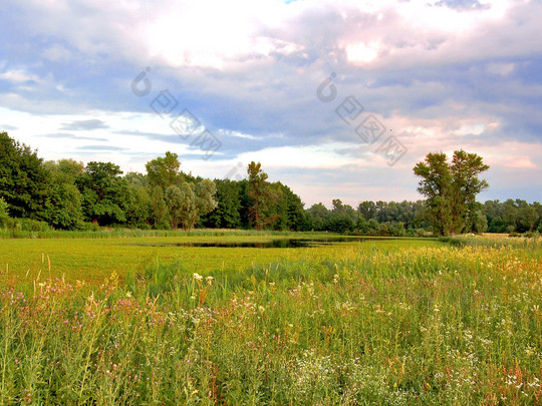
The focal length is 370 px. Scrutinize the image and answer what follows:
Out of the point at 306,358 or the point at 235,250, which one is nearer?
the point at 306,358

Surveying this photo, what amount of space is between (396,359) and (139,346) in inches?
88.7

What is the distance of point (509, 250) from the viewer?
44.5 ft

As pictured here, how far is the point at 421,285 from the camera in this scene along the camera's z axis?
23.7 feet

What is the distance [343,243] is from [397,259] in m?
17.0

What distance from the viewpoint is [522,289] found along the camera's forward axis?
6.65 m

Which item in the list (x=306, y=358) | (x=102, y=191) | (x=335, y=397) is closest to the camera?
(x=335, y=397)

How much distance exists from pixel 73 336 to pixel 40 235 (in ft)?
94.8

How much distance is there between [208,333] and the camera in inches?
126

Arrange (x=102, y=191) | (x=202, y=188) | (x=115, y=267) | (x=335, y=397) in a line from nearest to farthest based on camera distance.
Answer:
(x=335, y=397)
(x=115, y=267)
(x=102, y=191)
(x=202, y=188)

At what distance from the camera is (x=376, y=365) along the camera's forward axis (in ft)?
11.1

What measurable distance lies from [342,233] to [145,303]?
62479 millimetres

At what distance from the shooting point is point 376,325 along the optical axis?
4.36 m

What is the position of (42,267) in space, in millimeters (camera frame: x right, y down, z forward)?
(-6298, 1774, 10227)

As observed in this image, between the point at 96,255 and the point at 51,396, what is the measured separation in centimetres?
1242

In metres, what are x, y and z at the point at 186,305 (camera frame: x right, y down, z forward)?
(-1.22, 1.47, 5.37)

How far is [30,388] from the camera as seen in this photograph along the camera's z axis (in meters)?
2.21

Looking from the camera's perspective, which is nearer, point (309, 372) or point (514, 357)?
point (309, 372)

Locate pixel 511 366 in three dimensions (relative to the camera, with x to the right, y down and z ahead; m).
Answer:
(2.27, 1.54, 3.57)

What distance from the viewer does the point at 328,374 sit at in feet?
10.7

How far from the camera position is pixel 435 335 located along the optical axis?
418 cm

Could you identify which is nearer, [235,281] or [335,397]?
[335,397]

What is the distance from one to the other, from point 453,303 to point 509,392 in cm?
296
